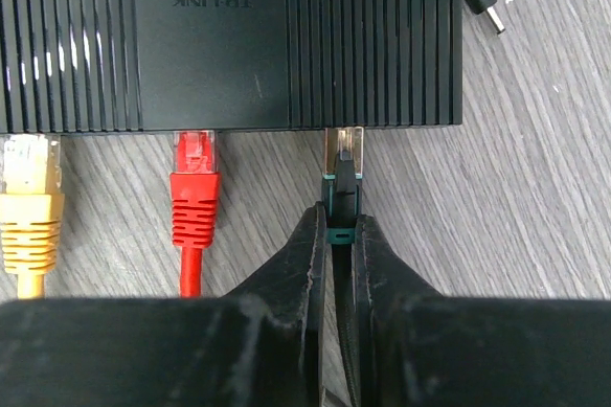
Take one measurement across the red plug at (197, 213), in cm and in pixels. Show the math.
Physical span ≈ 1.2 cm
Opposite edges: (173, 213), (216, 213)
Span in pixels = 216 - 173 = 43 px
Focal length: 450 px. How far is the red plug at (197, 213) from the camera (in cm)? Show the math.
Depth = focal length * physical span / span in pixels = 450 * 1.2 / 43 = 12.6 cm
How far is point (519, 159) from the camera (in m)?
0.164
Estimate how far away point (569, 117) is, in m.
0.166
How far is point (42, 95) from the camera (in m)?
0.111
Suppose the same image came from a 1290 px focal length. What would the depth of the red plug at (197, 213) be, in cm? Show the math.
Depth = focal length * physical span / span in pixels = 1290 * 1.2 / 43 = 36.0 cm
